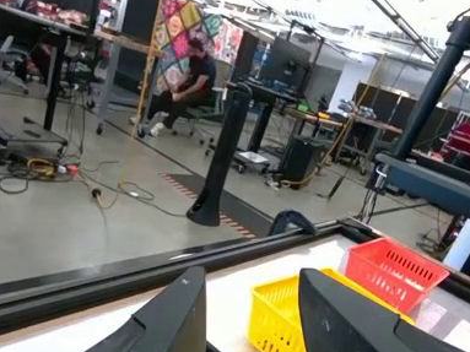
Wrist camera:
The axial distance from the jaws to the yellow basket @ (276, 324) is 8 inches.
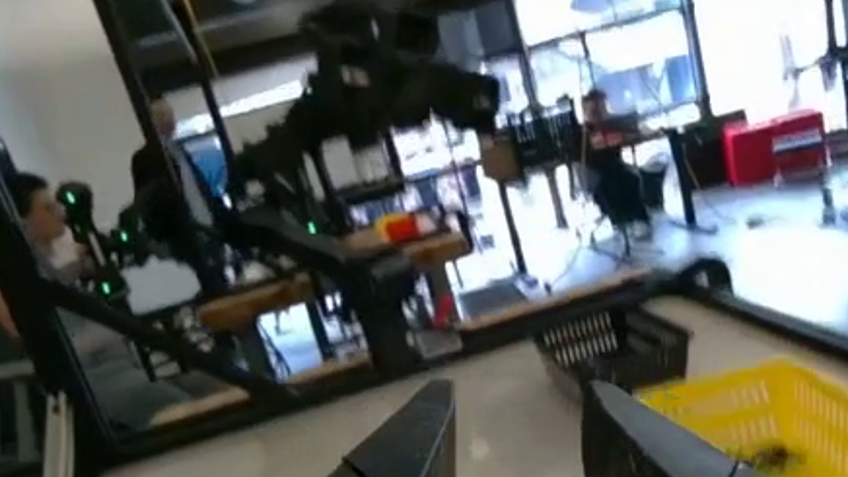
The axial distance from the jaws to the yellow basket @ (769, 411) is 11 inches.
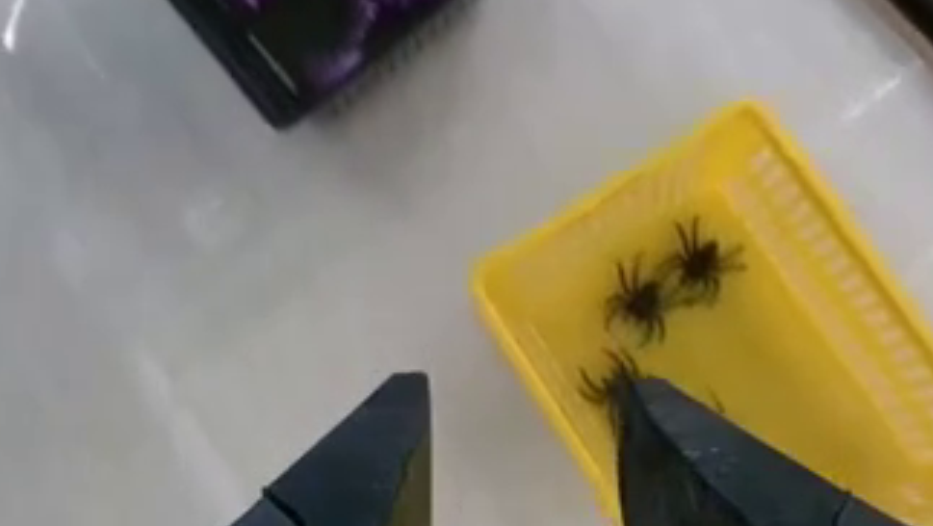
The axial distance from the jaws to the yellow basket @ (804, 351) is 8 inches.
